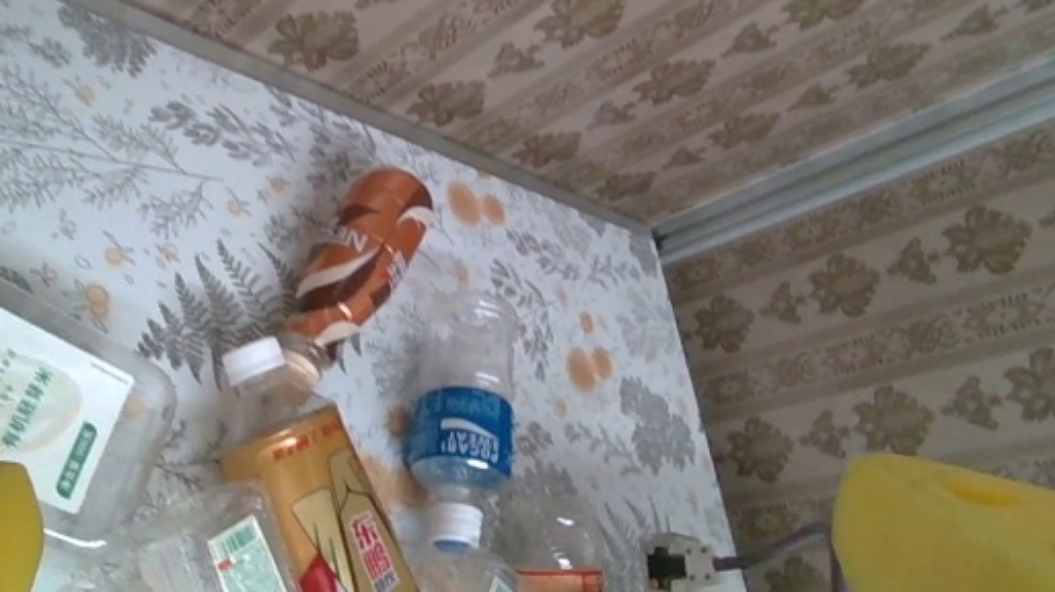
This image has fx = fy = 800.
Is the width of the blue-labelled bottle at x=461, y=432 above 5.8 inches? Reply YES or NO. NO
